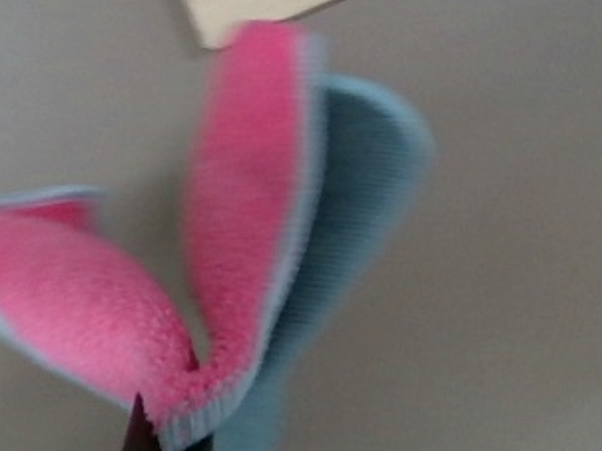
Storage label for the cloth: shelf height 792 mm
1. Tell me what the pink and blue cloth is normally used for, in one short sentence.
It is normally used for wiping and cleaning surfaces.
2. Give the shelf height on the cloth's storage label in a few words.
792 mm
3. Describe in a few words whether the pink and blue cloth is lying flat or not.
Bunched up and folded
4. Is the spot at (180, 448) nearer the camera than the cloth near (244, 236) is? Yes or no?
Yes
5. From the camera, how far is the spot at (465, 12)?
61.9 cm
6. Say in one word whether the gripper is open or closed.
Closed
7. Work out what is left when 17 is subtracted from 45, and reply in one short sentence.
Subtracting 17 from 45 leaves 28.
